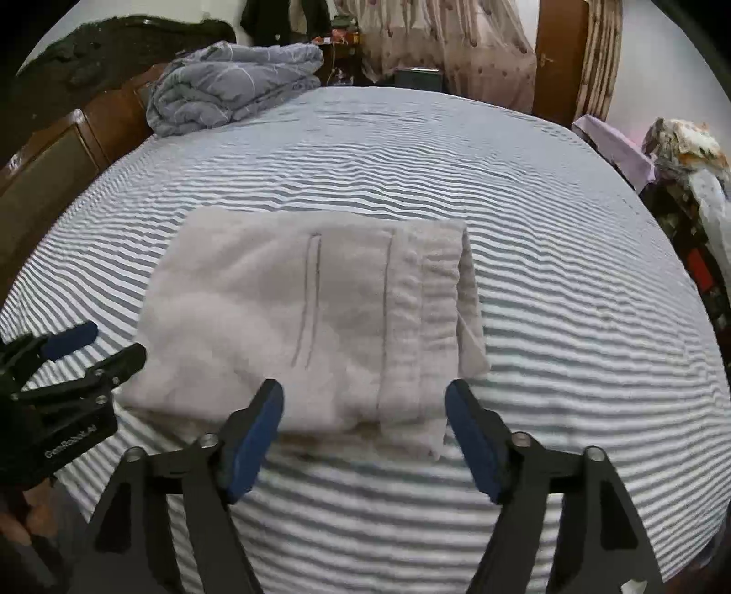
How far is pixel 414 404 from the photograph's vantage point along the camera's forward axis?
156 mm

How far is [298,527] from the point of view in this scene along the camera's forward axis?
0.151 metres

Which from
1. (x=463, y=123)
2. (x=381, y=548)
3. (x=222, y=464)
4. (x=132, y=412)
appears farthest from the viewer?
(x=463, y=123)

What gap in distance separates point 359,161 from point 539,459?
0.493 metres

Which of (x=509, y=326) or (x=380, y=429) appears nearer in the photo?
(x=380, y=429)

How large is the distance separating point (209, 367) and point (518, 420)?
0.795 feet

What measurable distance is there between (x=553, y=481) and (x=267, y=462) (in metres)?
0.187

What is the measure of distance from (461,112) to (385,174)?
63.2 cm

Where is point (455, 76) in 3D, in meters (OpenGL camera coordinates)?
(0.989, 2.479, -2.095)

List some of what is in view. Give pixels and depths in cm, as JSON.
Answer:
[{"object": "pants", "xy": [297, 320], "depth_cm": 19.1}]

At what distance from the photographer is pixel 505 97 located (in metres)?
2.118

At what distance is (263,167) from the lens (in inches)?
17.52

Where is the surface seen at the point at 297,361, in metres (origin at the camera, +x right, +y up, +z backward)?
(-0.043, -0.034, -0.180)

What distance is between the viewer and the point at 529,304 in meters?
0.257

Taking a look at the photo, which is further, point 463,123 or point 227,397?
point 463,123

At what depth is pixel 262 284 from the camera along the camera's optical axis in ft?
0.665

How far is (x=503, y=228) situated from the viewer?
0.331 meters

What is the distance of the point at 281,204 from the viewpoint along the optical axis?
364 millimetres
